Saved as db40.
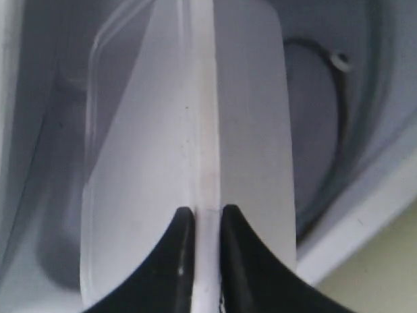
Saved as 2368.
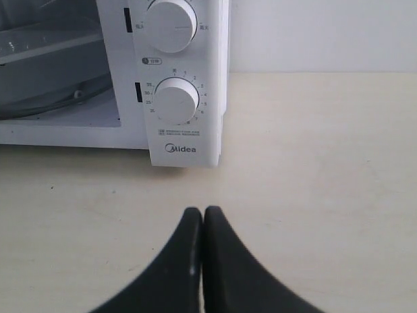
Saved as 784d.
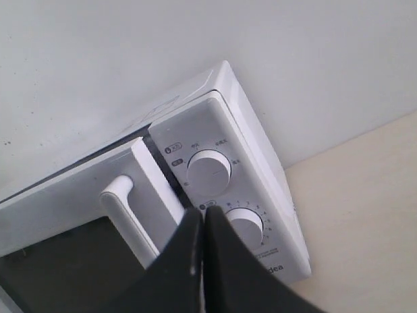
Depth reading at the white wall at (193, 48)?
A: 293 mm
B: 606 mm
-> B: 606 mm
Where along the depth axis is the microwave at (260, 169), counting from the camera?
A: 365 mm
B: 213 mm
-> A: 365 mm
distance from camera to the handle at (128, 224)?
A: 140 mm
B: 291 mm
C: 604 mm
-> B: 291 mm
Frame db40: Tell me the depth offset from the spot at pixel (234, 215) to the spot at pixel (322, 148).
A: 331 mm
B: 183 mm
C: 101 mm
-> C: 101 mm
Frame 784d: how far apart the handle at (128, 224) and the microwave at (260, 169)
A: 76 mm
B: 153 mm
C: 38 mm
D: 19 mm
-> B: 153 mm
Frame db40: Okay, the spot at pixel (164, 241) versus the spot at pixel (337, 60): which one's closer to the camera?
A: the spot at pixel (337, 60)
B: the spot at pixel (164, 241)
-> B: the spot at pixel (164, 241)
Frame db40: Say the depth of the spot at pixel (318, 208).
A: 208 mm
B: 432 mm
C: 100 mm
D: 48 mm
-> A: 208 mm
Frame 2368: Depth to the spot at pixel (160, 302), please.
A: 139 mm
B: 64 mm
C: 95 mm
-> B: 64 mm
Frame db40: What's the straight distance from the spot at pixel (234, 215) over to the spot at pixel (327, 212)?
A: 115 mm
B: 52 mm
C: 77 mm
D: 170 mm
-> A: 115 mm
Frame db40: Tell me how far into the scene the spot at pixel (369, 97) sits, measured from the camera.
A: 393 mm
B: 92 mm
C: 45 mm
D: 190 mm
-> D: 190 mm
